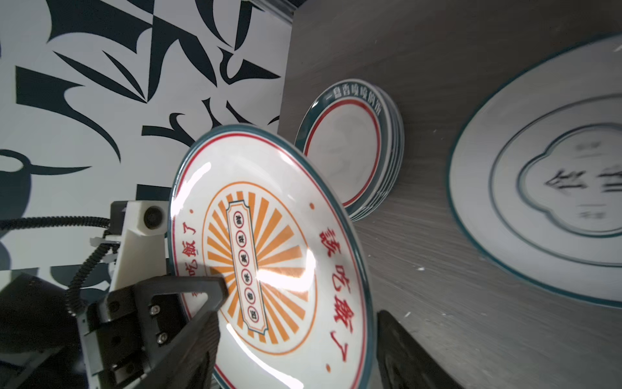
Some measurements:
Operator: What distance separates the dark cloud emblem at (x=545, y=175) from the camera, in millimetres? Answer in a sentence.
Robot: The dark cloud emblem at (x=545, y=175) sits 180 mm from the camera.
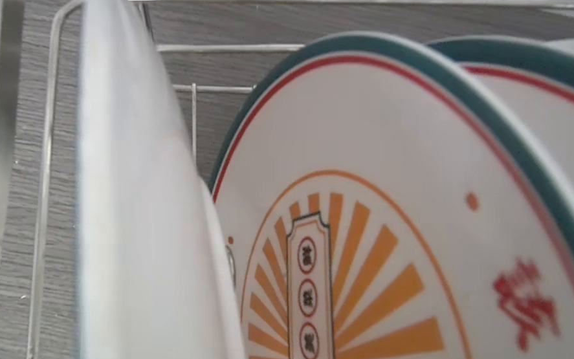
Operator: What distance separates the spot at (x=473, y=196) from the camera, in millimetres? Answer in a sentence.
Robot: The spot at (x=473, y=196) sits 81 mm from the camera.
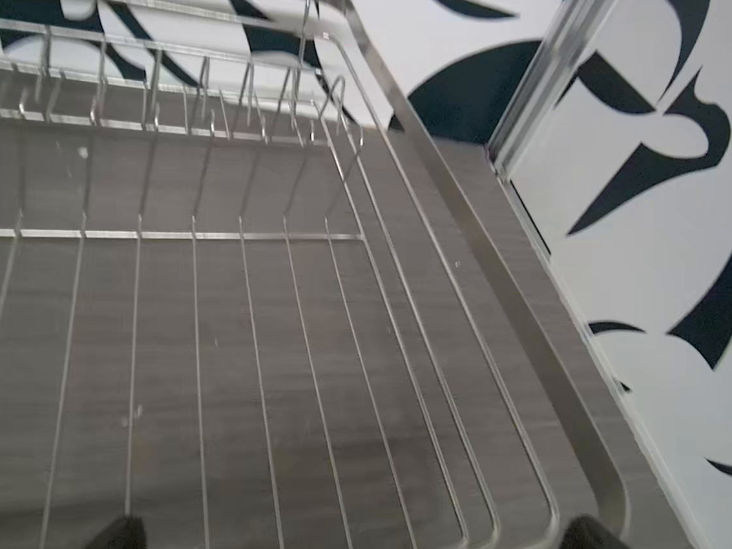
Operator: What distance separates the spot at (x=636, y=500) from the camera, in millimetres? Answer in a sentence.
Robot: The spot at (x=636, y=500) sits 280 mm from the camera.
